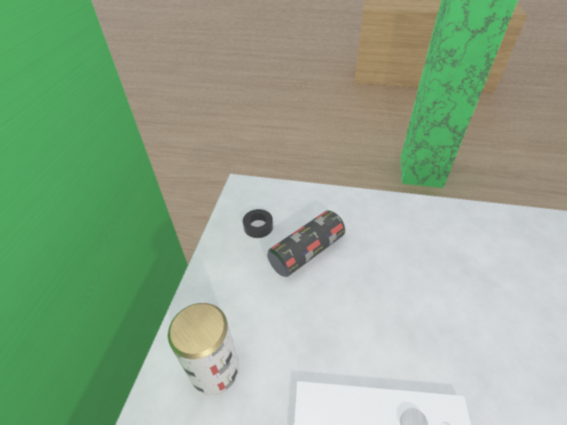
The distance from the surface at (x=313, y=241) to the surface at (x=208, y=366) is 25.1cm.
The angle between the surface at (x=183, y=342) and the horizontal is 0 degrees.
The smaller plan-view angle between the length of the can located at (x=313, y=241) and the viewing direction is 51 degrees.
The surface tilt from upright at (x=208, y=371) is 0 degrees.
